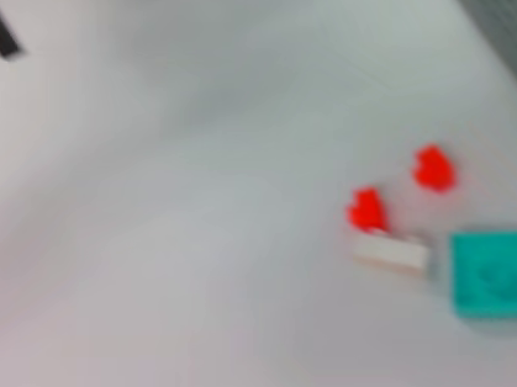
### Which direction would be a mistaken instruction for sliding from the white block at (405,255) over to the green block at (495,272) in this image, right or left?
[a] left [b] right
a

### If the green block at (495,272) rested centered on top of the red block at (434,174), would it hide the red block at (434,174) from a camera looking straight down?
[a] no [b] yes
b

### If the green block at (495,272) were used as a stand-in for the size of the red block at (434,174), would that overestimate or underestimate the size of the red block at (434,174)?
[a] underestimate [b] overestimate
b

### Which way would a fan aimed from the green block at (495,272) at the white block at (405,255) push the air, right or left as seen by the camera?
[a] right [b] left
b

